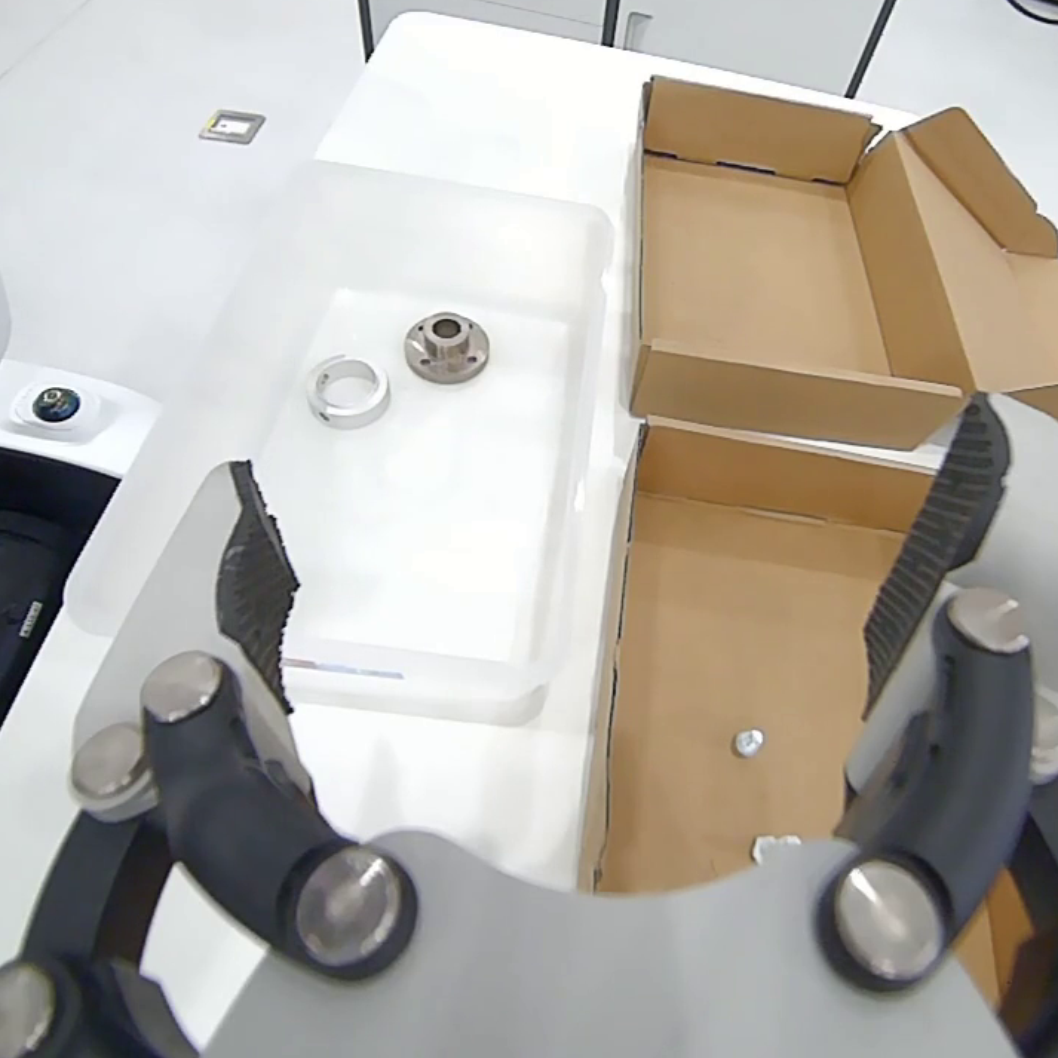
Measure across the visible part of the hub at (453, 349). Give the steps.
Physical size ≈ 5.5 cm
Edge pixels: (404, 349), (488, 349)
Size in pixels = 488 - 404 = 84 px
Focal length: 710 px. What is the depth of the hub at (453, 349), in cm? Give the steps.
Distance = focal length * physical size / size in pixels = 710 * 5.5 / 84 = 46.5 cm
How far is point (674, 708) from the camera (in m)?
0.37
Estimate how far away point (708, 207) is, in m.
0.62
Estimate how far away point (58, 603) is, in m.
0.81
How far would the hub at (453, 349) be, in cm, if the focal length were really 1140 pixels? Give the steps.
Distance = focal length * physical size / size in pixels = 1140 * 5.5 / 84 = 74.6 cm
